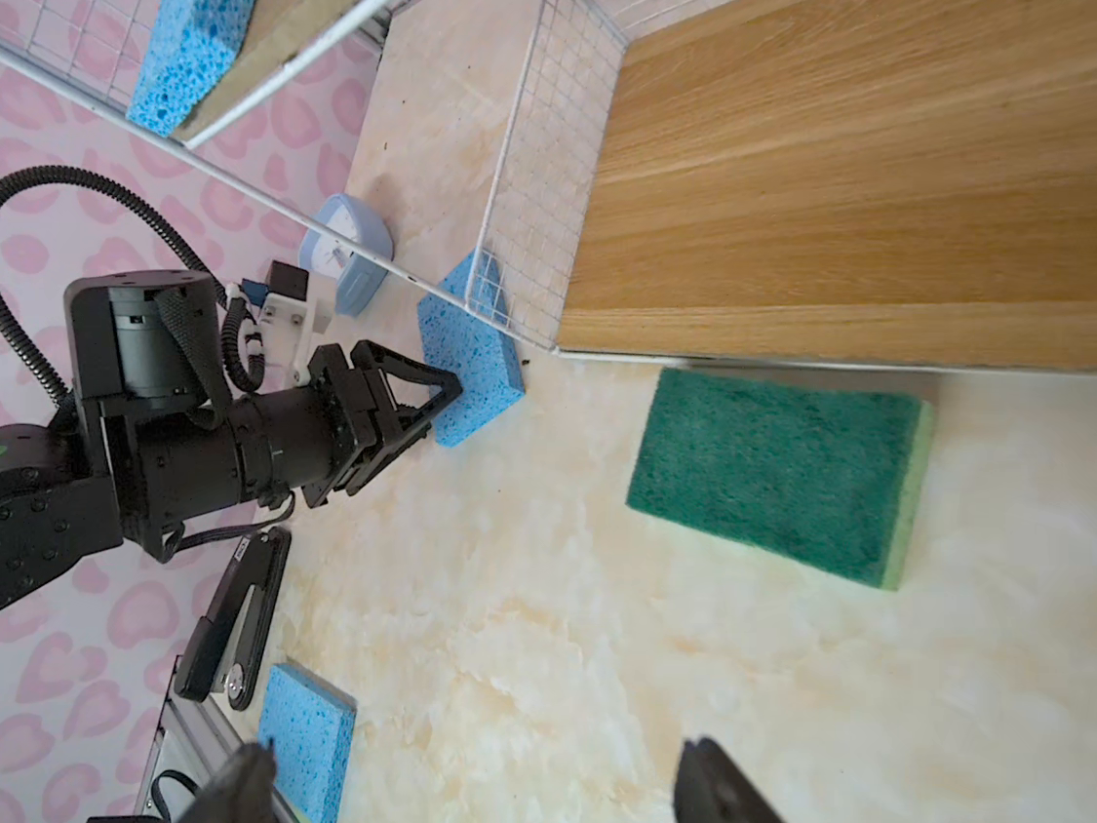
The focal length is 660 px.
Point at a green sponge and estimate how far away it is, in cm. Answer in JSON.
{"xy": [784, 468], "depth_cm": 27.6}
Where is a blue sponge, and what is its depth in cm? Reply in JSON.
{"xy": [303, 712], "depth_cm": 51.1}
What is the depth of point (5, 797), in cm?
65.5
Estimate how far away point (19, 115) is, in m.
0.603
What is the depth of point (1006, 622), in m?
0.227
